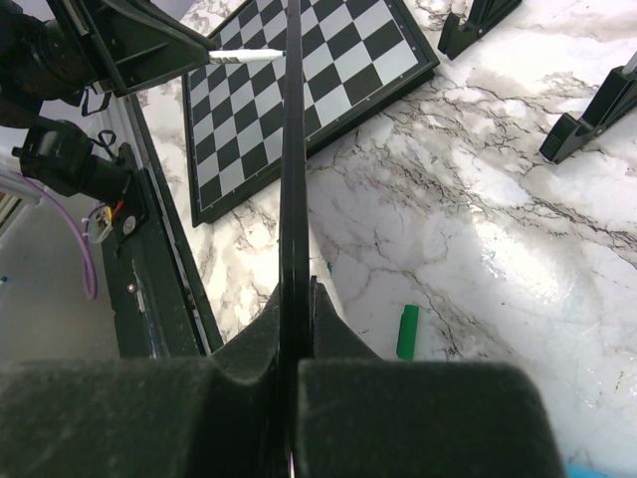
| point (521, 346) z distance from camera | 0.25 metres. |
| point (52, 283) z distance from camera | 0.68 metres. |
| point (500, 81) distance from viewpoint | 0.32 metres. |
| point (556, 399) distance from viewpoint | 0.24 metres. |
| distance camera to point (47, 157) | 0.49 metres. |
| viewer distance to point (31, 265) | 0.75 metres. |
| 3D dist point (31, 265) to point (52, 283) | 0.12 metres. |
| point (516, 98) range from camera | 0.31 metres. |
